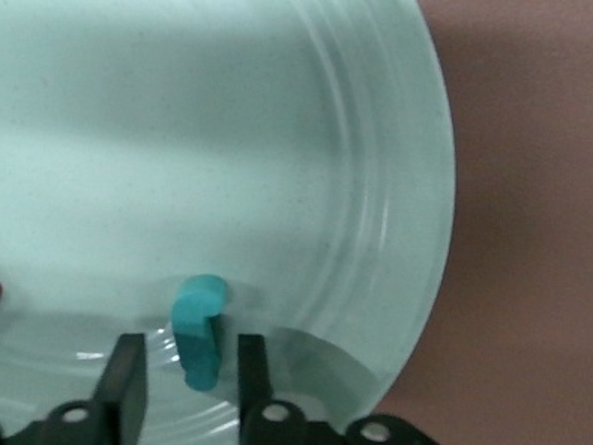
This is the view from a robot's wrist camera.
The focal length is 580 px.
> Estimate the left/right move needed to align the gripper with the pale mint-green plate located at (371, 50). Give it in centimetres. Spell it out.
four centimetres to the right
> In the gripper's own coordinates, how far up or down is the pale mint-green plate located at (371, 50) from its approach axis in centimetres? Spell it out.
nine centimetres up
